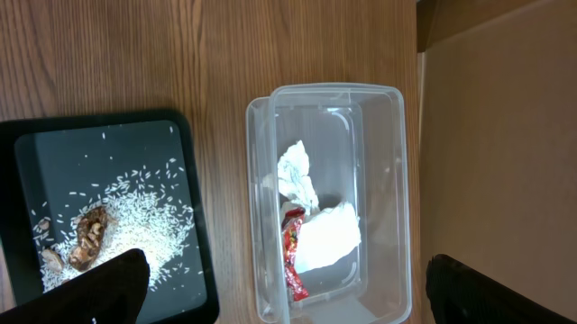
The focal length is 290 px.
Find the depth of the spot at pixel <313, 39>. It's 0.445 meters away.
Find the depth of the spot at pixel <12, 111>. It's 0.304 meters away.
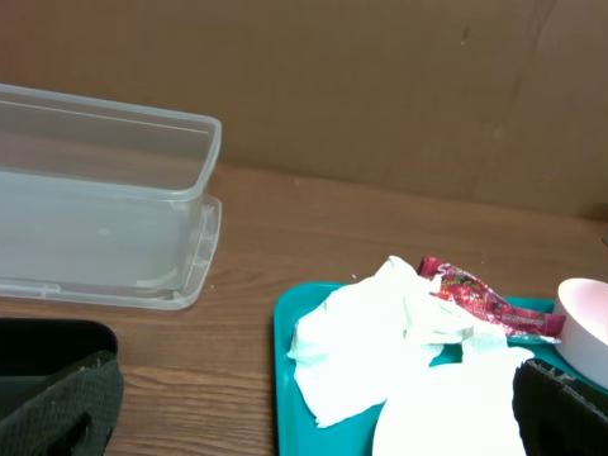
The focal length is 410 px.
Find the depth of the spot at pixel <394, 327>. It's 0.336 meters away.
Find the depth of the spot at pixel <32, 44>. It's 0.534 meters away.
